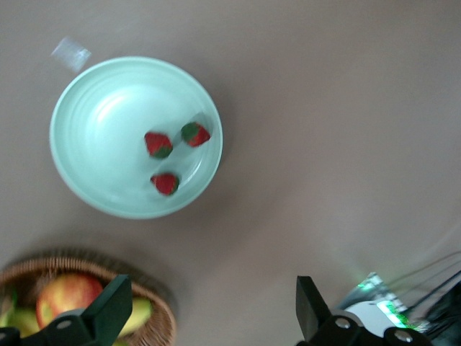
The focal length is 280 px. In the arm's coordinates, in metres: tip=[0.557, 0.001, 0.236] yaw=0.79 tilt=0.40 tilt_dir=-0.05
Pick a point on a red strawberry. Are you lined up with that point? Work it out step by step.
Red strawberry: pixel (194, 133)
Spot straight below the gripper: (176, 159)
Gap right in the picture: about 0.024 m
Gap up in the picture: about 0.039 m
Picture right, in the arm's axes = (cos(yaw), sin(yaw)) = (cos(0.79), sin(0.79)) = (0.704, 0.710)
Picture up, in the arm's axes = (-sin(yaw), cos(yaw)) = (-0.710, 0.704)
Move = gap right * picture right + gap up * picture up = 0.024 * (0.704, 0.710) + 0.039 * (-0.710, 0.704) = (-0.011, 0.044) m
Goal = tip + move = (0.557, 0.001) + (-0.011, 0.044) = (0.546, 0.045) m
Length of the move = sqrt((-0.011)^2 + 0.044^2) = 0.045 m
Lined up (within 0.02 m)? 0.045 >= 0.02, so no
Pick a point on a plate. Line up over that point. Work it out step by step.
Plate: pixel (125, 97)
Spot straight below the gripper: (176, 159)
Gap right in the picture: about -0.054 m
Gap up in the picture: about 0.084 m
Picture right, in the arm's axes = (cos(yaw), sin(yaw)) = (cos(0.79), sin(0.79)) = (0.704, 0.710)
Picture up, in the arm's axes = (-sin(yaw), cos(yaw)) = (-0.710, 0.704)
Move = gap right * picture right + gap up * picture up = -0.054 * (0.704, 0.710) + 0.084 * (-0.710, 0.704) = (-0.098, 0.021) m
Goal = tip + move = (0.557, 0.001) + (-0.098, 0.021) = (0.459, 0.022) m
Length of the move = sqrt((-0.098)^2 + 0.021^2) = 0.100 m
Lined up before moving (within 0.02 m)? 0.100 >= 0.02, so no
